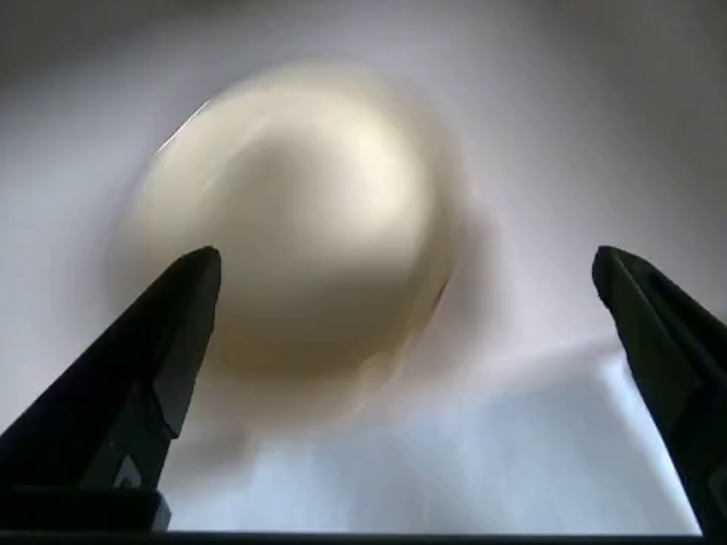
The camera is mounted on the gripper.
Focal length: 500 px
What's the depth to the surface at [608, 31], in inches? 8.6
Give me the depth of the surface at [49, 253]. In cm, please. 25.7
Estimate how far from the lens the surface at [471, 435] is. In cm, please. 57.0
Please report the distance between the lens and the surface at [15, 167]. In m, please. 0.272
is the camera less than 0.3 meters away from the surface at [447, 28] Yes
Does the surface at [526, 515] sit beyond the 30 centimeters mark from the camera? Yes
